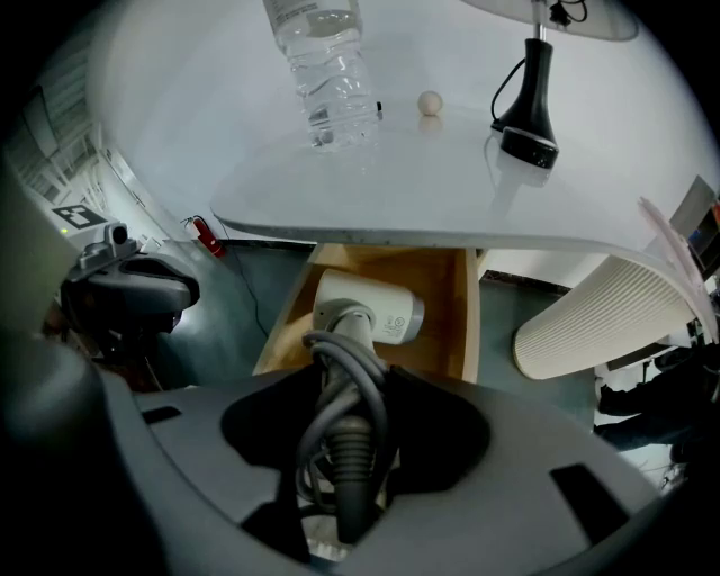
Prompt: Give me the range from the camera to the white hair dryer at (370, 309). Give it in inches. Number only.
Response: 5.6

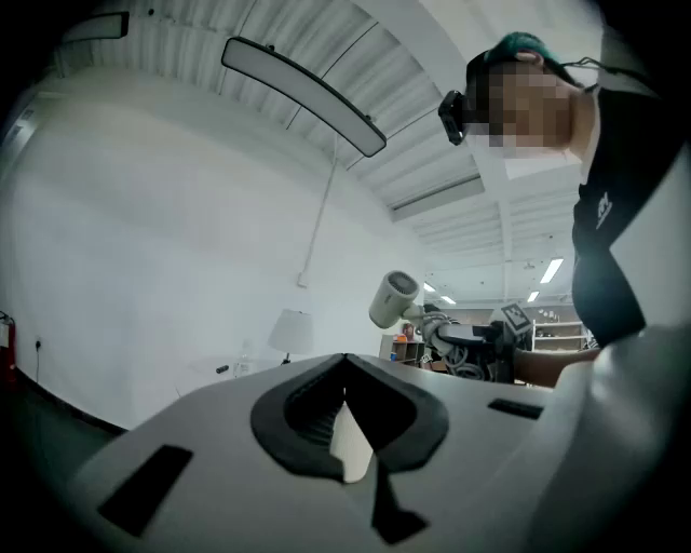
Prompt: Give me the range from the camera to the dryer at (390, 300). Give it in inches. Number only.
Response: 11.4

